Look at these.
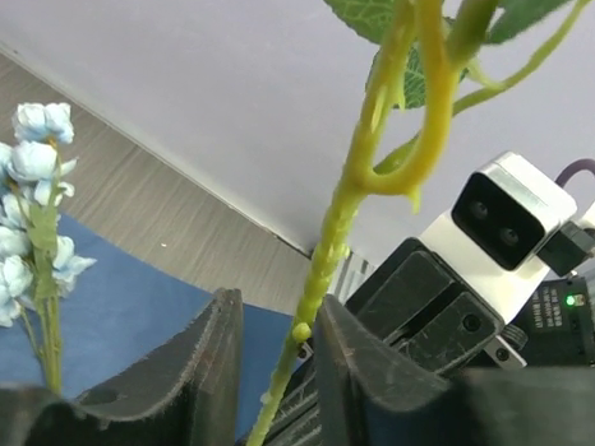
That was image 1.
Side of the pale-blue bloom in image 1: left.
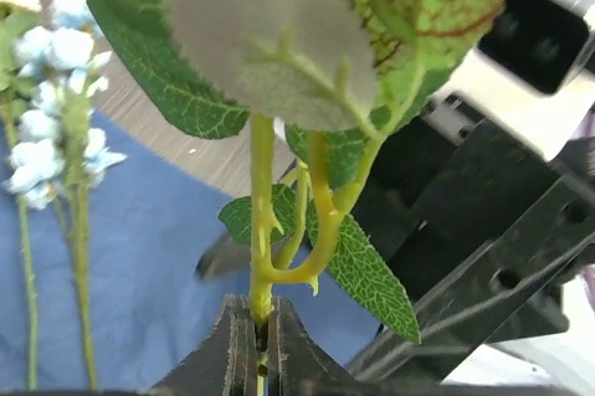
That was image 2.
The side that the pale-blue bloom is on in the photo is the left.
